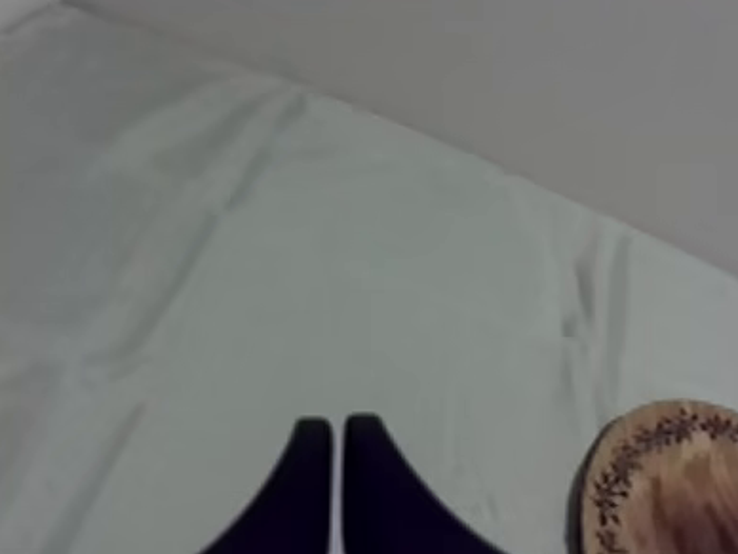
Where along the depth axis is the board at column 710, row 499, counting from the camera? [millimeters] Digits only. 392
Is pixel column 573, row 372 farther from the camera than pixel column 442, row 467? Yes.
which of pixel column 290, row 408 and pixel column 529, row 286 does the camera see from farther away pixel column 529, row 286
